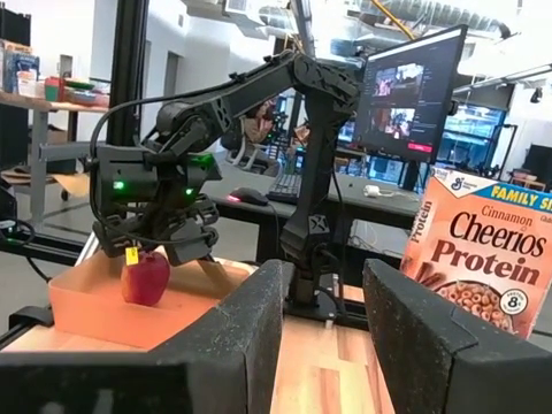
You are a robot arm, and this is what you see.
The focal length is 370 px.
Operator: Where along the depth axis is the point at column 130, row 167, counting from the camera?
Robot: From the viewpoint of this photo, the point at column 130, row 167 is 1.4 feet away.
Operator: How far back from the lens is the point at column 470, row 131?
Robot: The point at column 470, row 131 is at a depth of 15.9 feet.
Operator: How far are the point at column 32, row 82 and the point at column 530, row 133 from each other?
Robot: The distance separating the point at column 32, row 82 and the point at column 530, row 133 is roughly 17.5 feet.
